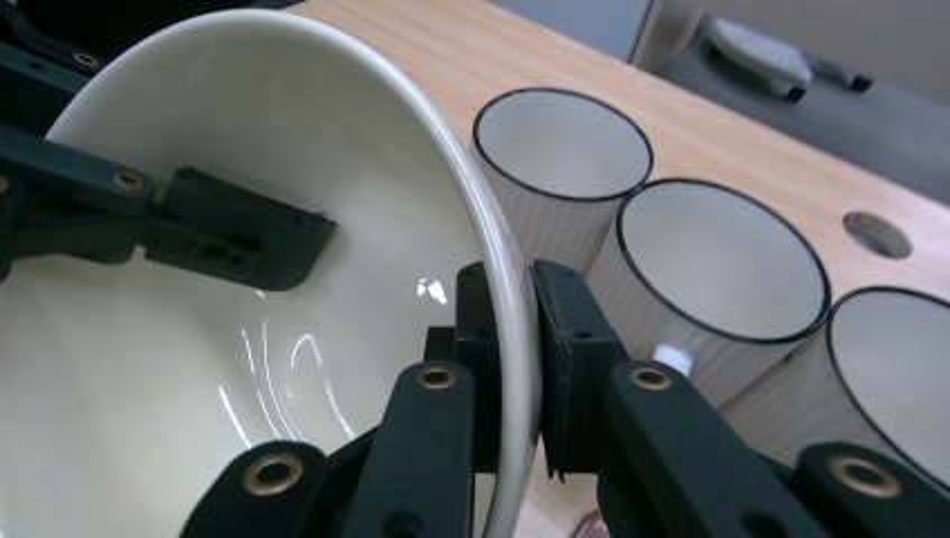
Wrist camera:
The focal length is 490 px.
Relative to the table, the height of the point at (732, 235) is 8 centimeters.
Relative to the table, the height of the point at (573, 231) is 8 centimeters.
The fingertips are 14 centimeters off the table.
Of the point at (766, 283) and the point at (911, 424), the point at (911, 424) is lower.
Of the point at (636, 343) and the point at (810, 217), the point at (810, 217) is lower.
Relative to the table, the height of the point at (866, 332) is 8 centimeters.
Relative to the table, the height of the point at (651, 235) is 7 centimeters.
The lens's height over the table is 23 centimeters.
